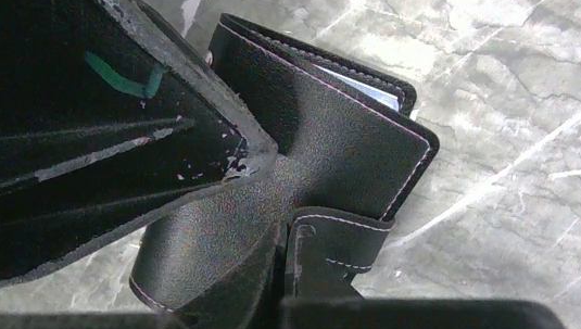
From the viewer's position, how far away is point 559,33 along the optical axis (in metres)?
0.151

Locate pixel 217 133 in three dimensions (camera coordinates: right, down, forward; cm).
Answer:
(-1.8, -0.8, 12.1)

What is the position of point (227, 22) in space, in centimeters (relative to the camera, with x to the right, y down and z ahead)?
(-2.0, -4.5, 15.3)

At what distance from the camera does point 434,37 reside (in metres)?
0.157

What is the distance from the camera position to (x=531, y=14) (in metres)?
0.151

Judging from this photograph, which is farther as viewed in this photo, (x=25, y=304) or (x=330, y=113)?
(x=25, y=304)

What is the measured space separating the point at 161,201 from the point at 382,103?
0.243 ft

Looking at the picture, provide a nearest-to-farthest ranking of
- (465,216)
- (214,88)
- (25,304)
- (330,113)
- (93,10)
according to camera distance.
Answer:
(93,10)
(214,88)
(330,113)
(465,216)
(25,304)

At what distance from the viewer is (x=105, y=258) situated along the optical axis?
0.642ft

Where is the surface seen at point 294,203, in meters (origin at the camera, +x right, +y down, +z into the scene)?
(0.002, 0.013, 0.161)

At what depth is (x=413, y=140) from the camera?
149 millimetres

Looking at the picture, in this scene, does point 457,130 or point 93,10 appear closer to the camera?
point 93,10

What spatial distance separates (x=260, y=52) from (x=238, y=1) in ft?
0.080

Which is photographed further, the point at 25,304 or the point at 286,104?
the point at 25,304

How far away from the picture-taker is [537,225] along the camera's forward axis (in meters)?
0.170

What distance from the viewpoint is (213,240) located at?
0.556ft

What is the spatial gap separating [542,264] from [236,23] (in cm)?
14.2

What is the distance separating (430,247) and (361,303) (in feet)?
0.503

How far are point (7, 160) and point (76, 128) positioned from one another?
0.014 metres

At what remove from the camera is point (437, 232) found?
6.89 inches

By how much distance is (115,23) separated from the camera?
0.268 feet

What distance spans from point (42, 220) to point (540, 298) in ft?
0.566

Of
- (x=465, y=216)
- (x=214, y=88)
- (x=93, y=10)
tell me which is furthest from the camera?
(x=465, y=216)
